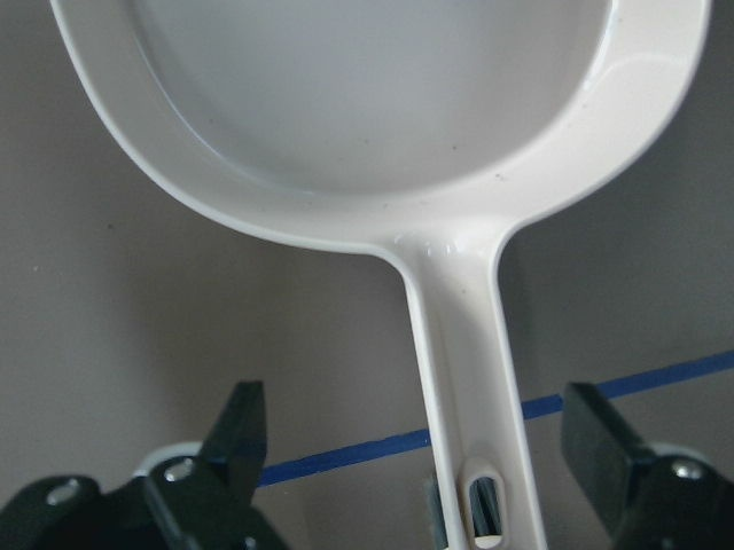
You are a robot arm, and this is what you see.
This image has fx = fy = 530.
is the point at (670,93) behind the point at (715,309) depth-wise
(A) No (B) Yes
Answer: A
